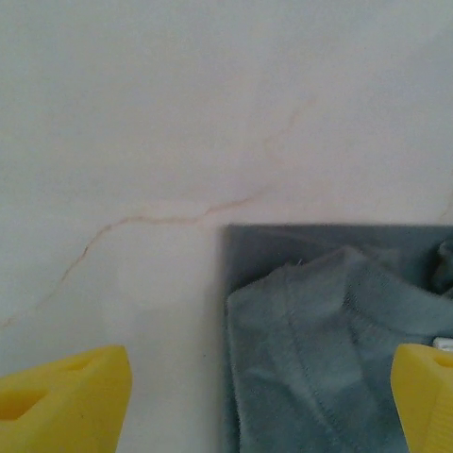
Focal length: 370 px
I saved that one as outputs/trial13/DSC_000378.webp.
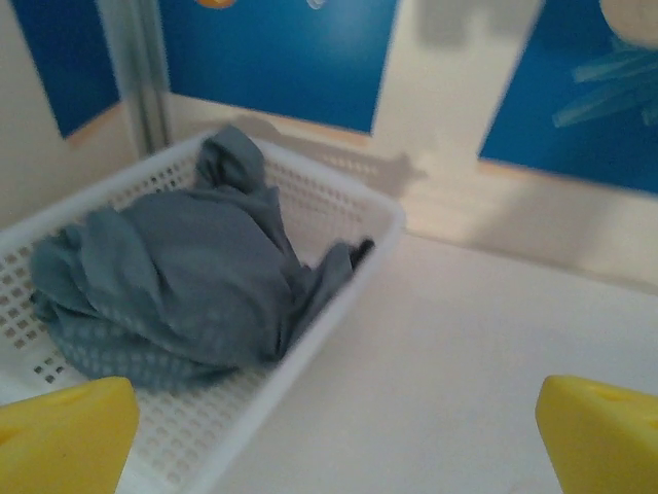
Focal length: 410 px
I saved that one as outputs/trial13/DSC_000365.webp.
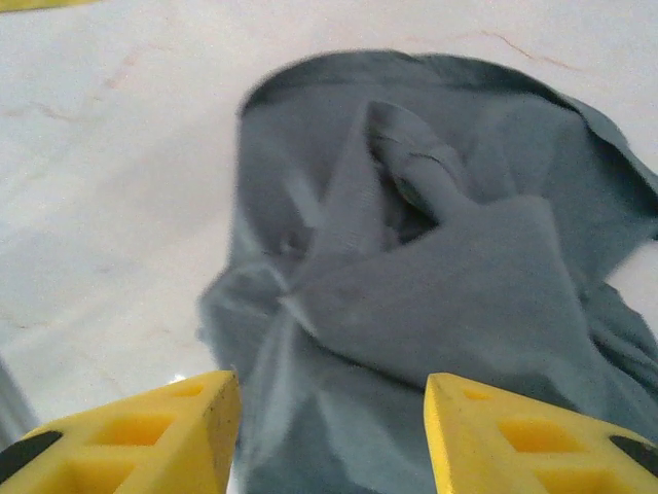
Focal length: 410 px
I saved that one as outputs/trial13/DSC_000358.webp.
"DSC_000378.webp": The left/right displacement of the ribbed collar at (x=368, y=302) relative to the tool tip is 0.046 meters right.
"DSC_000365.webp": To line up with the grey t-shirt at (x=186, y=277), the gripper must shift left.
